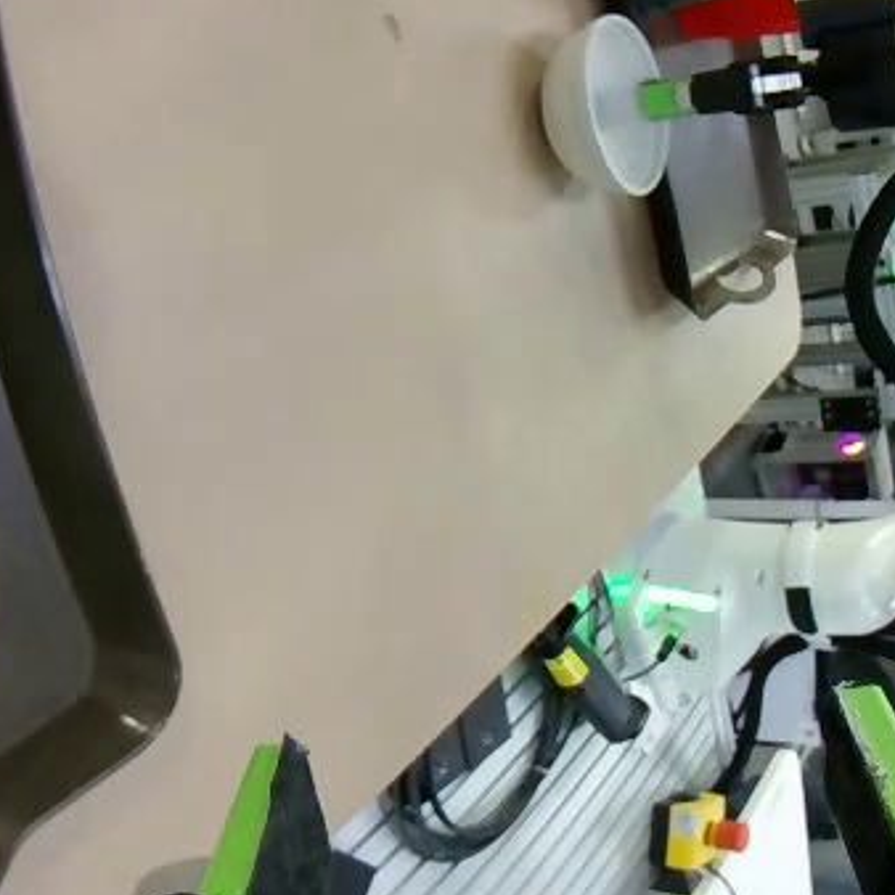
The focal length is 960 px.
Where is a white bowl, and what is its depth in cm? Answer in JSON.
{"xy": [607, 94], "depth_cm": 60.4}
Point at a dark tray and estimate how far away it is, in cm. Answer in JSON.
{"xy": [724, 223], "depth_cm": 82.4}
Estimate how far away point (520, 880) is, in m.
0.77
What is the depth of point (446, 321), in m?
0.50
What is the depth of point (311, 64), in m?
0.42
